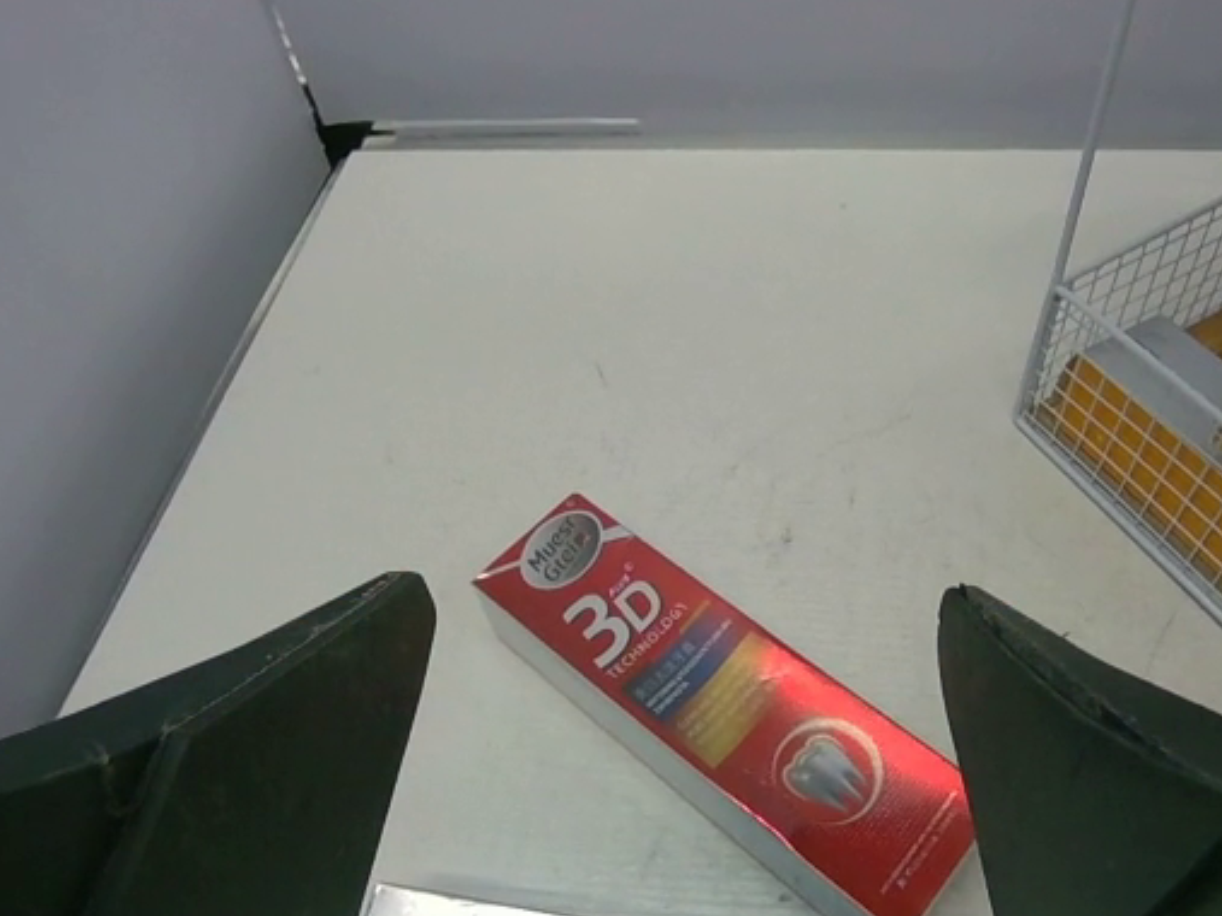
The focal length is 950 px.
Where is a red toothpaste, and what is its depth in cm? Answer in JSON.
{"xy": [854, 811], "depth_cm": 29.3}
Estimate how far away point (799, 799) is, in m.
0.30
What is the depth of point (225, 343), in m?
0.55
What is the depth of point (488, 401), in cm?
46.3
